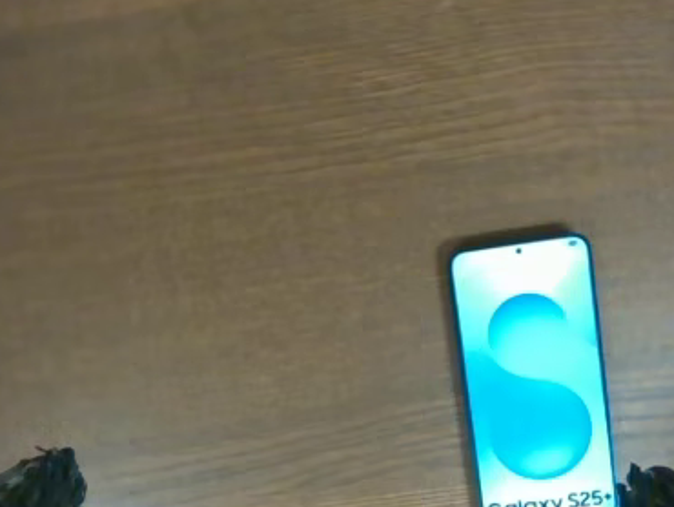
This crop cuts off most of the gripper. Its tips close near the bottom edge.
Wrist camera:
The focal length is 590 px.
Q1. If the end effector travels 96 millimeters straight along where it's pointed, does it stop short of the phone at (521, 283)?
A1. Yes

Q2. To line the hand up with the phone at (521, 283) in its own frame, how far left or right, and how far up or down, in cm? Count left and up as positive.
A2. -8.4, -6.6

